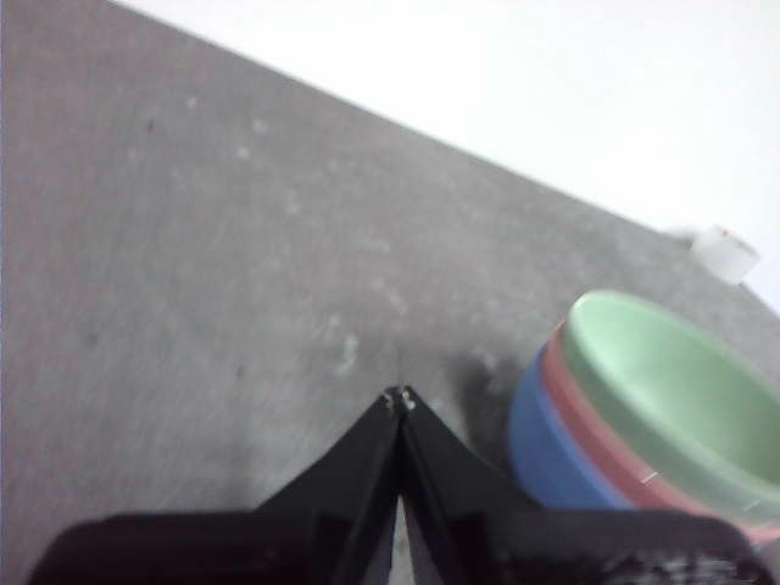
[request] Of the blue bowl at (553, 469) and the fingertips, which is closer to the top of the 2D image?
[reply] The fingertips
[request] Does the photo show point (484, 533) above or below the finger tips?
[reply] Below
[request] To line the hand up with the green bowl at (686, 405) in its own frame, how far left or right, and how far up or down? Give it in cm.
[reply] 18.7 cm right; 12.3 cm down
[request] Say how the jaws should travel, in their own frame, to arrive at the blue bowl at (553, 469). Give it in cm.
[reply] 7.7 cm right; 10.9 cm down; 11.5 cm forward
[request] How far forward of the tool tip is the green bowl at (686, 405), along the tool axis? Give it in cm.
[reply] 19.9 cm
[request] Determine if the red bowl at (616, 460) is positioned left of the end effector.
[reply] No
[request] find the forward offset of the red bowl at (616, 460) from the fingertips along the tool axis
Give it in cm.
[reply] 9.5 cm
